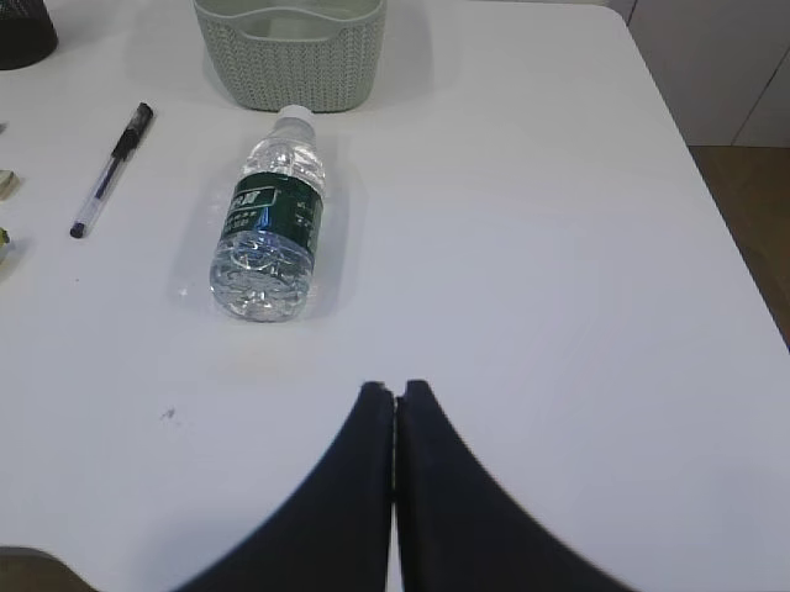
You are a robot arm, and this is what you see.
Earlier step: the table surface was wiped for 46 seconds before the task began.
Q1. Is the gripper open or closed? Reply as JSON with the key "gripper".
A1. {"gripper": "closed"}

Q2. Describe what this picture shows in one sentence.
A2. A black gripper points over a white table with a clear plastic bottle with a green label, a pen and a grey basket on it.

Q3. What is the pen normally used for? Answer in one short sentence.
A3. It is used for writing.

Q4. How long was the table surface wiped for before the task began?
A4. 46 seconds

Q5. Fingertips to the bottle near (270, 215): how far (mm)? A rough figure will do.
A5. ~271 millimeters

